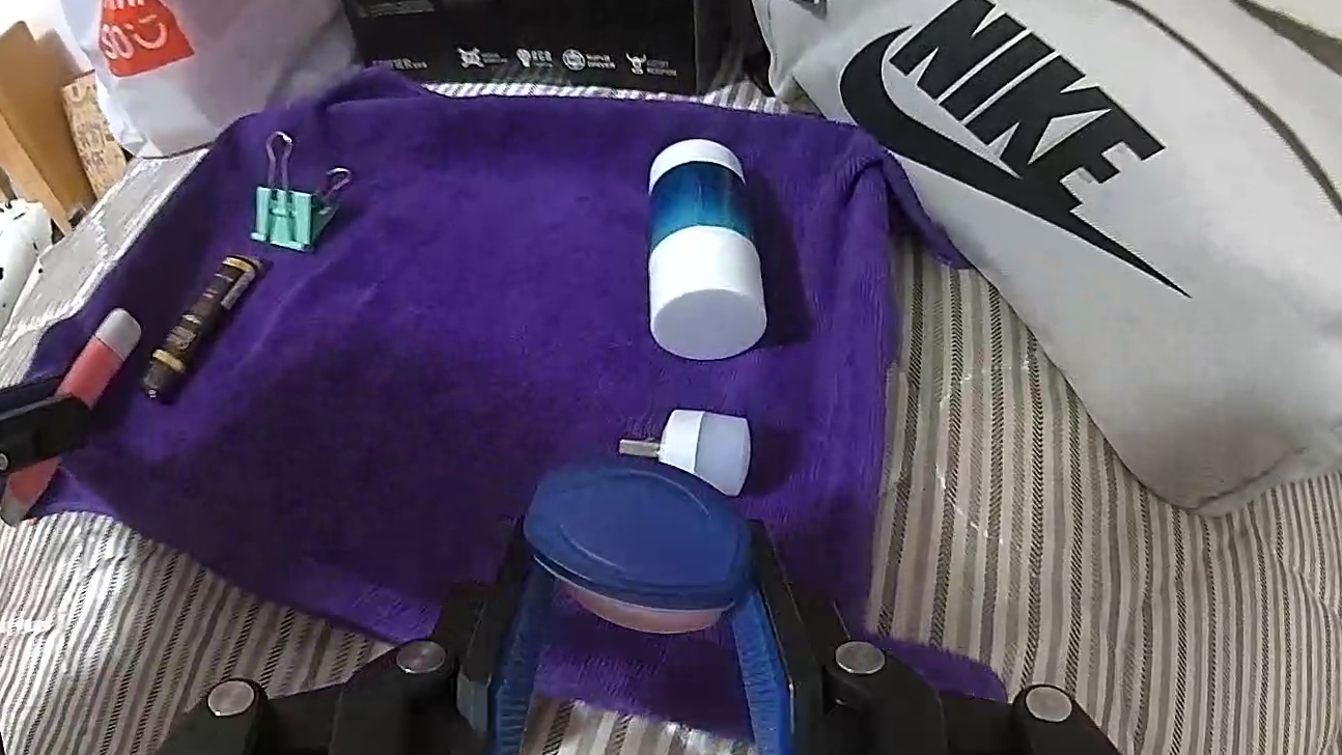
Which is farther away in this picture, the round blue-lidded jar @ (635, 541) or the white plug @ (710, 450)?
The farther one is the white plug.
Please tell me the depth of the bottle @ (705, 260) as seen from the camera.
That's 18.7 cm.
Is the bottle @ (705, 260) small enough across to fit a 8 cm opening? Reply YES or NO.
YES
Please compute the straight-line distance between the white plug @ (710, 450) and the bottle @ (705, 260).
approx 5.7 cm
